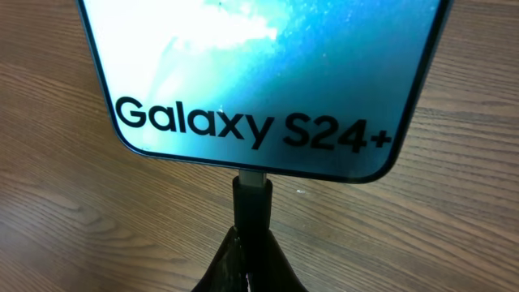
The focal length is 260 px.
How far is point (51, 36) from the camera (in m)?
0.422
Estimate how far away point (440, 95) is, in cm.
27.1
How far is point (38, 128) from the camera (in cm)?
41.4
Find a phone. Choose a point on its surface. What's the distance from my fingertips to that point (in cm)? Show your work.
Where the fingertips would meet: pixel (256, 241), depth ≈ 9.5 cm
Phone: pixel (265, 85), depth ≈ 5.7 cm
Forward = object depth - fingertip depth = 5.7 - 9.5 = -3.8 cm
Right of the fingertips ≈ 0.2 cm
Down from the fingertips ≈ -4.8 cm
Distance = √(forward² + right² + down²) = √((-3.8)² + 0.2² + (-4.8)²) = 6.1 cm
